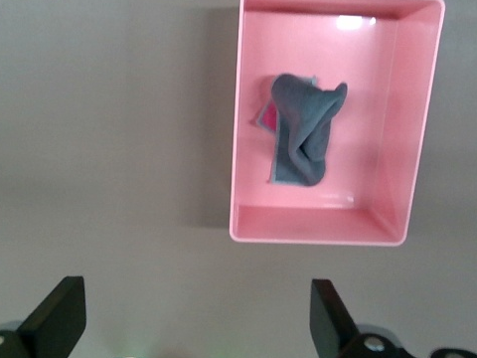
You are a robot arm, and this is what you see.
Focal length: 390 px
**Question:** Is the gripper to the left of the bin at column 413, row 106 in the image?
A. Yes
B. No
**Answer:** A

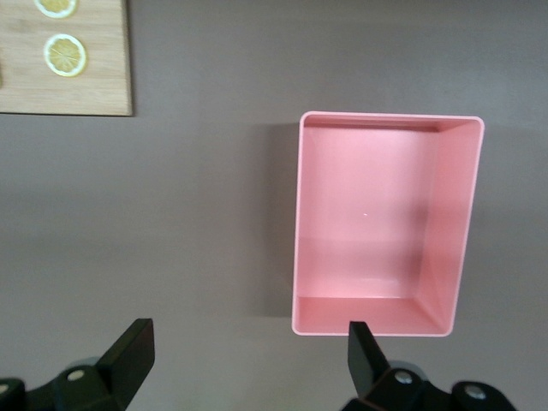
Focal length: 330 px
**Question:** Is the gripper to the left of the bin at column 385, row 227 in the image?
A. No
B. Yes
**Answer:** B

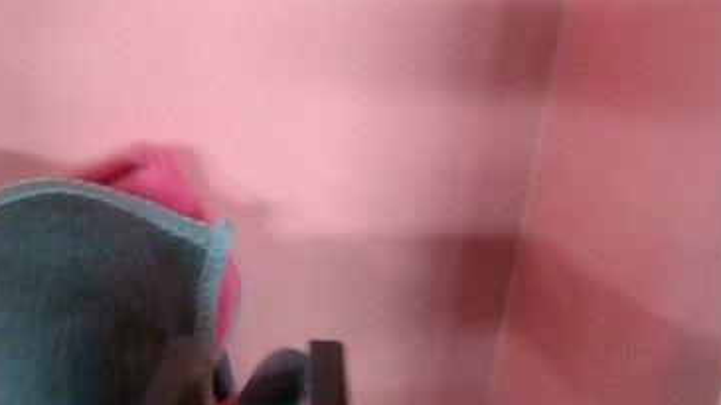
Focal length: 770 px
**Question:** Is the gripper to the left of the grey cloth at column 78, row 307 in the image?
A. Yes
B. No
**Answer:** B

